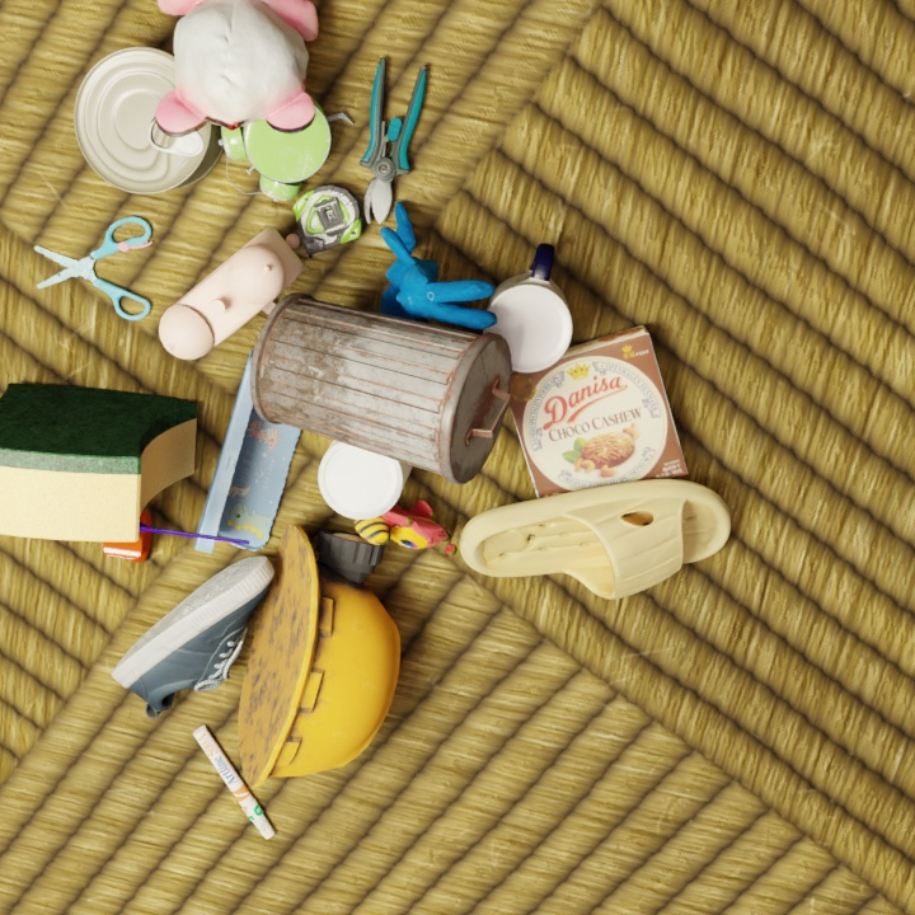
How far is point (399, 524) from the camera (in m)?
1.121
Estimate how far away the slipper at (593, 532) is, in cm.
110.6
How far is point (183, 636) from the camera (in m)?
1.156
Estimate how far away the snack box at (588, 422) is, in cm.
111.6
